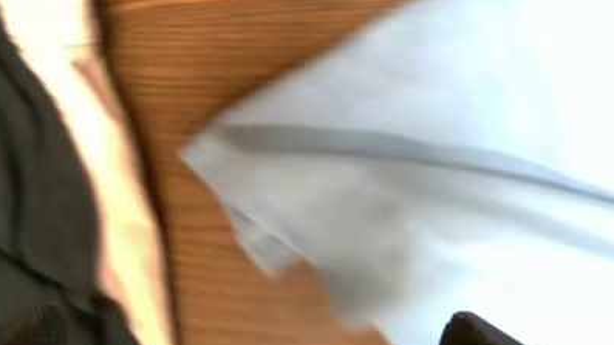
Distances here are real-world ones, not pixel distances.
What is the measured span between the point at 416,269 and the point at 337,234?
0.132 feet

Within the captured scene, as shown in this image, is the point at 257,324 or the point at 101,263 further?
the point at 257,324

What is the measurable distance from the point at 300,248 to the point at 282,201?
25 millimetres

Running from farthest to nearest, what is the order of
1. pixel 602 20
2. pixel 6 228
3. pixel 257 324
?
pixel 257 324
pixel 6 228
pixel 602 20

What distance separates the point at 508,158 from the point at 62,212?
0.207 m

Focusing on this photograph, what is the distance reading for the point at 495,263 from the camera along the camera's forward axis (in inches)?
9.38

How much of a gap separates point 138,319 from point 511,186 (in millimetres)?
191

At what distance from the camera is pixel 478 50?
0.721ft

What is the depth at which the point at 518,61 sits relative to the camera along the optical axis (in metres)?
0.218

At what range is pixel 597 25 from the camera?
210 mm

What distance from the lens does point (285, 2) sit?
0.229 metres

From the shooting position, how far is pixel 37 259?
23.8 cm

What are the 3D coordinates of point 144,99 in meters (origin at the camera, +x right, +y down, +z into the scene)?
(-0.084, -0.037, 0.251)

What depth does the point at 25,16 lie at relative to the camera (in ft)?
0.662

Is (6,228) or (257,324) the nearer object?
(6,228)

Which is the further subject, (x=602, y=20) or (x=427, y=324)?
(x=427, y=324)

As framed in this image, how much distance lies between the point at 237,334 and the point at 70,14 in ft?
0.591

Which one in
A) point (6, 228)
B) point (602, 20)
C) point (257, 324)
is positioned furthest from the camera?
point (257, 324)

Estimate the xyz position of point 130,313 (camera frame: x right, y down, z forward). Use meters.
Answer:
(-0.091, 0.072, 0.253)

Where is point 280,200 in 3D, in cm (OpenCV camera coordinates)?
(-1.4, 1.4, 25.0)

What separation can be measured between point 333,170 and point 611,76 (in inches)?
4.74

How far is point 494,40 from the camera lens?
0.218 meters

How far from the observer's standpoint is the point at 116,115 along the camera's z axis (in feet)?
0.737
